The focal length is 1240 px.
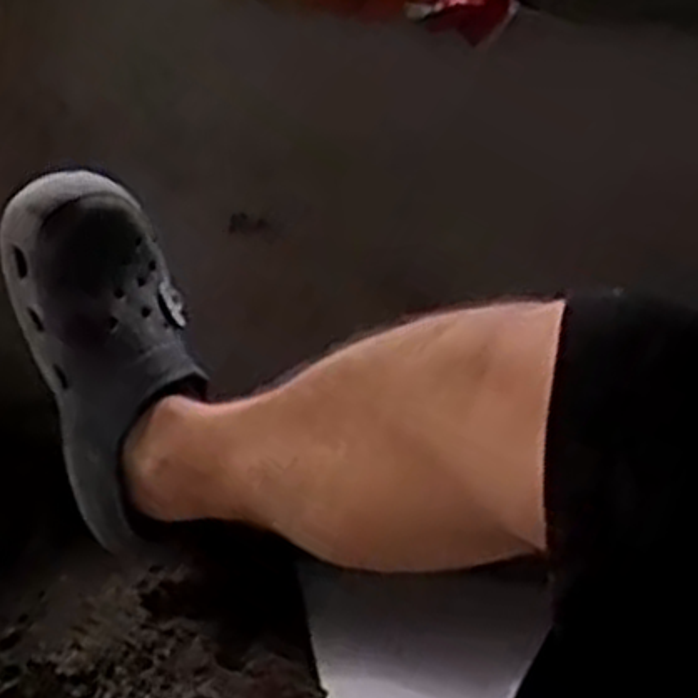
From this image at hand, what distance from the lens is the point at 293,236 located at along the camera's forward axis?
3.720 feet

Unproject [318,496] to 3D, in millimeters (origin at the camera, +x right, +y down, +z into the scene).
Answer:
(-16, 70, 599)

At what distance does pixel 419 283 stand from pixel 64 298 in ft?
1.620

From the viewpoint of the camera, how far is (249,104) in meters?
1.081

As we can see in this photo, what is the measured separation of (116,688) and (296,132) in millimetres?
494

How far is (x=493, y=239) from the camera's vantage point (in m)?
1.152

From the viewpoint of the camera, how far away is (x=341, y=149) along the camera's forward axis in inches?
43.61

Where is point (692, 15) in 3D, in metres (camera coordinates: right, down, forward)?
(0.320, -0.315, 1.192)

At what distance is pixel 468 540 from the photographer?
0.559 meters

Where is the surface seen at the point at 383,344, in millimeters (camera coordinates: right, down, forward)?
(15, -2, 572)

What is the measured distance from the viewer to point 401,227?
1.144 metres

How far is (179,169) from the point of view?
1.105 metres

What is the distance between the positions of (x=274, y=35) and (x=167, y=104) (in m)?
0.113

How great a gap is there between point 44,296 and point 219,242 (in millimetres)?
410

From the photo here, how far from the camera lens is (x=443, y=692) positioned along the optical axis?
1.117m

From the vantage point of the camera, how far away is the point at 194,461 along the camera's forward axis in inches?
28.33

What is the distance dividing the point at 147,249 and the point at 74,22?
1.092ft
